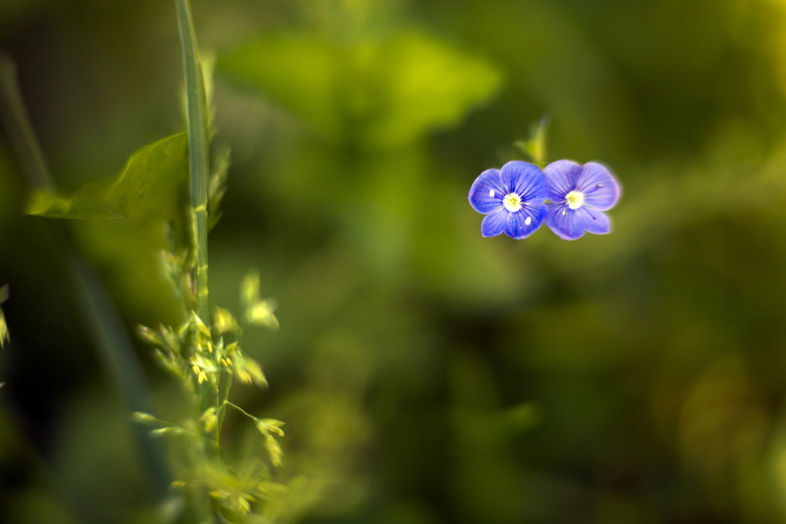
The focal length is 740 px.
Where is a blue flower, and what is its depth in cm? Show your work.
Position in the image: (510, 200)
Edge pixels: (480, 225), (542, 172)
Size in pixels = √((542 − 480)² + (225 − 172)²) = 82 px
Actual size ≈ 1.0 cm
Depth = focal length × actual size / size in pixels = 740 × 1.0 / 82 = 9.0 cm
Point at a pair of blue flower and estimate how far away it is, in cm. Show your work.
Position in the image: (545, 198)
Edge pixels: (469, 201), (618, 196)
Size in pixels = √((618 − 469)² + (201 − 196)²) = 149 px
Actual size ≈ 1.9 cm
Depth = focal length × actual size / size in pixels = 740 × 1.9 / 149 = 9.4 cm
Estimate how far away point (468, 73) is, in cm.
14.1
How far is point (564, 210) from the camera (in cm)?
9.5
